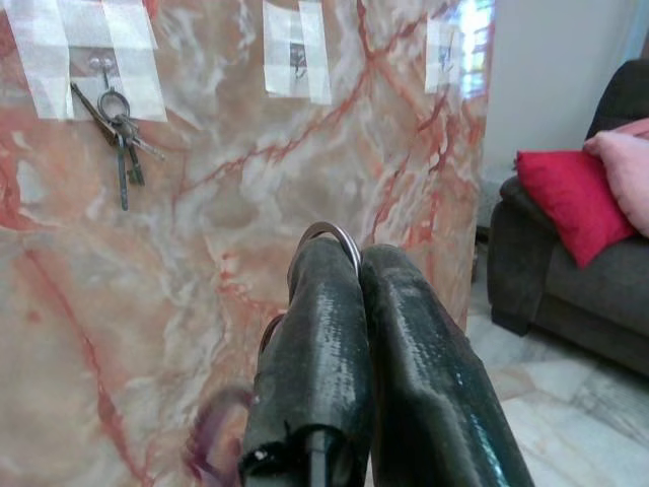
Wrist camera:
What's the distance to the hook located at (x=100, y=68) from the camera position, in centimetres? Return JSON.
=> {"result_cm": 33.0}
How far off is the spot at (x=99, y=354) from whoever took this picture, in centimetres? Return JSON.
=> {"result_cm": 39.6}
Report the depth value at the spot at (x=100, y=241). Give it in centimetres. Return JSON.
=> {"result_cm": 36.7}
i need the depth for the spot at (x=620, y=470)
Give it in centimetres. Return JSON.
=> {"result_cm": 96.6}
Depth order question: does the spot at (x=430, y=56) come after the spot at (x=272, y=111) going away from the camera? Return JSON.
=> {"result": true}
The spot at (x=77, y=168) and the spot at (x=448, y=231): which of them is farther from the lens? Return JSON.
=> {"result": "spot at (x=448, y=231)"}
